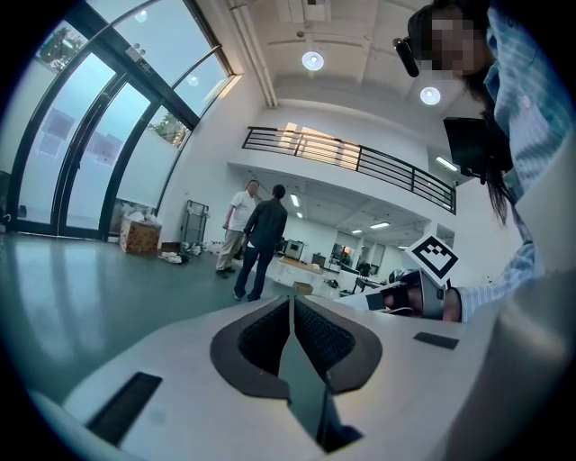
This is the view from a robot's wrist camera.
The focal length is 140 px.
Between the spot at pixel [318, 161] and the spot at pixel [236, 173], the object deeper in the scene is the spot at pixel [236, 173].
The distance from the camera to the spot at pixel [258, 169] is 3.23 m.
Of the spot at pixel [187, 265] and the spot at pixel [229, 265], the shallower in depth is the spot at pixel [187, 265].
